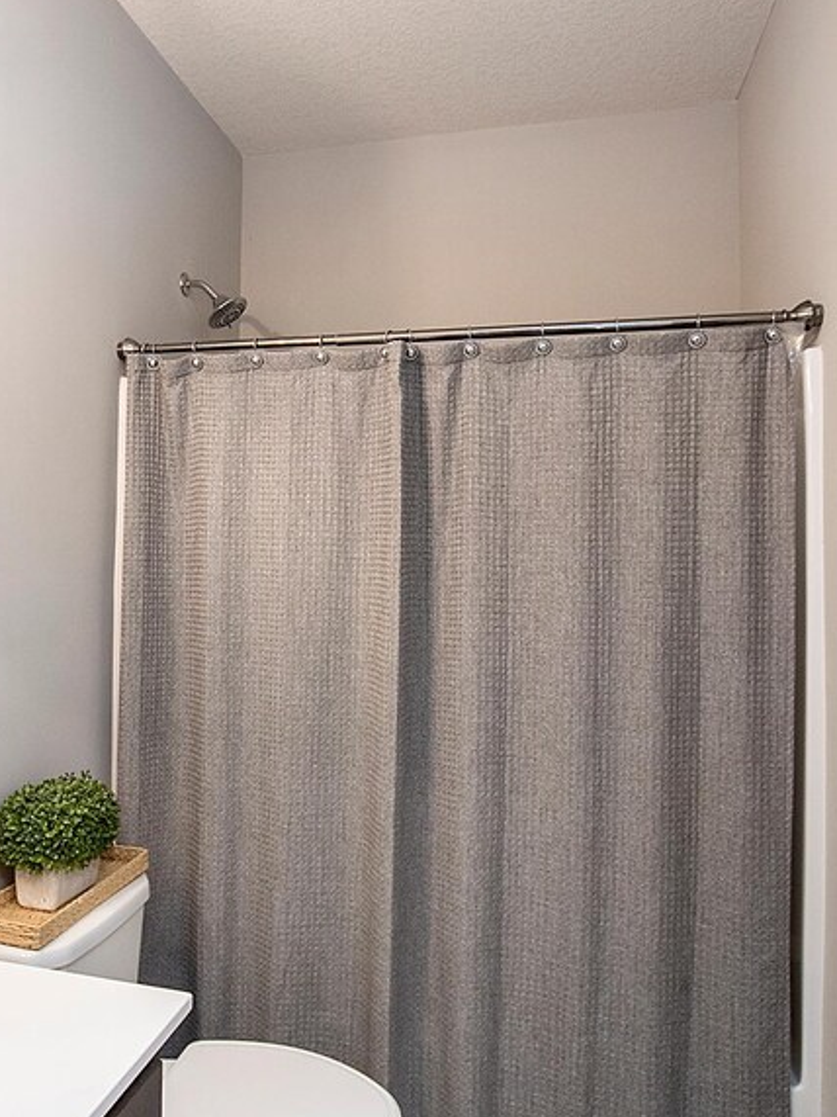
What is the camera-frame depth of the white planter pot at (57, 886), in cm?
161.8
